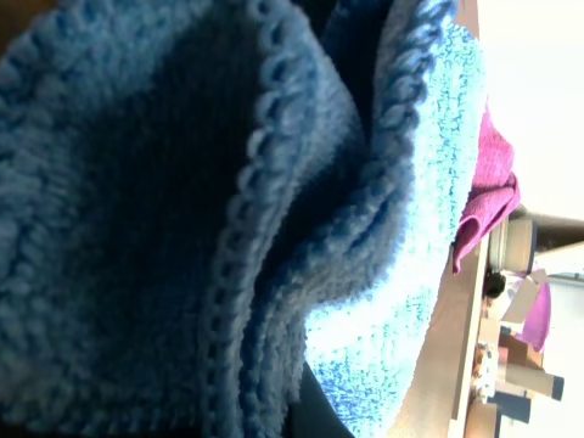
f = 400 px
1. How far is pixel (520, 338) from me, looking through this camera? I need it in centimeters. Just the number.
173.8
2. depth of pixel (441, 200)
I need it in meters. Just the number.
0.117
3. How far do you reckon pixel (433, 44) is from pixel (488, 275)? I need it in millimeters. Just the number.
1344
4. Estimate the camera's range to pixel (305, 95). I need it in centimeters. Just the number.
6.2
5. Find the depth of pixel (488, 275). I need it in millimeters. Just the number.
1281
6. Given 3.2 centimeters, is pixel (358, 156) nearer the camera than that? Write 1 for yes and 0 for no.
0
